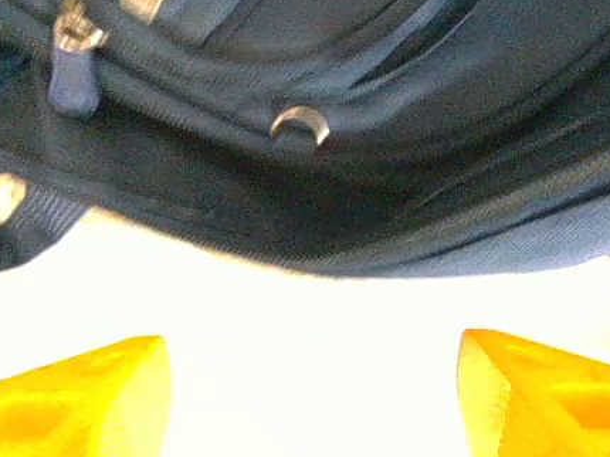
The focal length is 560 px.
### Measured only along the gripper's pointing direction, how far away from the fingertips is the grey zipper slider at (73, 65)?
Close to 7.2 cm.

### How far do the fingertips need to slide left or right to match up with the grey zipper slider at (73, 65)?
About 6.3 cm to the left.

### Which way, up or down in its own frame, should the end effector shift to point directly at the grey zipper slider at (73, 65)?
You'd move up.

